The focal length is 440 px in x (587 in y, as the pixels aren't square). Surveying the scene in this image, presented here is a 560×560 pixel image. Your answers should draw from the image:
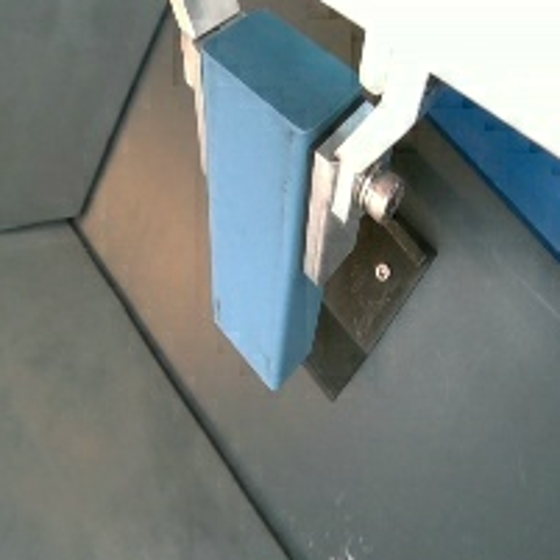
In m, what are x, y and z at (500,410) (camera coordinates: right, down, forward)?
(0.152, 0.068, 0.309)

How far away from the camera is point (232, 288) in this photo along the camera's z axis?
0.172m

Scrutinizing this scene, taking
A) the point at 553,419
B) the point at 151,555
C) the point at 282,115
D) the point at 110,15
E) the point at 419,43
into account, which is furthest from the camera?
the point at 110,15

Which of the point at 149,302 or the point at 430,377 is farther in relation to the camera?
the point at 149,302

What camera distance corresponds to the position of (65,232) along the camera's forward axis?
1.530 ft

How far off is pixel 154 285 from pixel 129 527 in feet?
0.558

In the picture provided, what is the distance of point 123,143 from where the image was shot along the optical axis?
1.441ft

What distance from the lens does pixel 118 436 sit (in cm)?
39.1

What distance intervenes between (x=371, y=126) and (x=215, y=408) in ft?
1.108

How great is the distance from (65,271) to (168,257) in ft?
0.399

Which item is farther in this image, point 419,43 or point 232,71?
point 232,71

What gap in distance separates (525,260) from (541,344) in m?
0.043

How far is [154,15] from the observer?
0.404 metres

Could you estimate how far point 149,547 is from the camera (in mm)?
359

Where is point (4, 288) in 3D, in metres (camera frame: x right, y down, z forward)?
(-0.285, 0.006, 0.431)

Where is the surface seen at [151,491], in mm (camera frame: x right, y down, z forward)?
(-114, 141, 377)

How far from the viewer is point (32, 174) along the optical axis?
1.434 feet

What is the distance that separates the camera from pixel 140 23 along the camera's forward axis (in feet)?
1.327

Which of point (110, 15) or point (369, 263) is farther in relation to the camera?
point (110, 15)

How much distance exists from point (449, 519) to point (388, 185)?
11.10 inches

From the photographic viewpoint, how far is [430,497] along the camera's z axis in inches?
13.01

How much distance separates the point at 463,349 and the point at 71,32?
1.299 ft

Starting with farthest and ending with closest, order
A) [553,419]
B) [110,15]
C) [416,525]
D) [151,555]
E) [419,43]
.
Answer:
[110,15] > [151,555] > [416,525] > [553,419] > [419,43]
